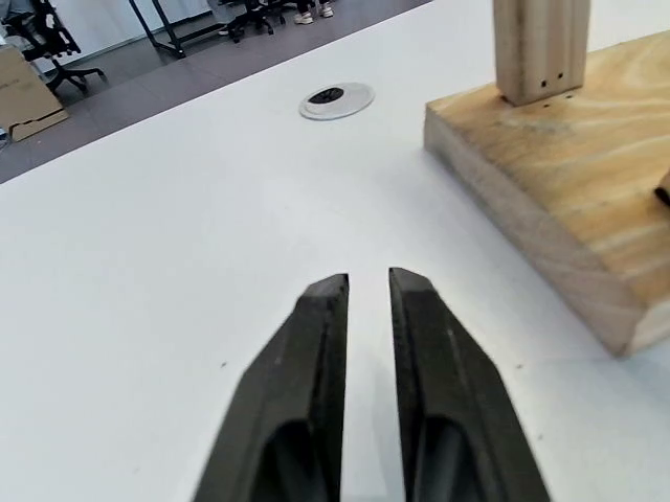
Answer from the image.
Camera-wise, the round grommet at (337, 99) or the point at (64, 298), which is closer? Answer: It's the point at (64, 298).
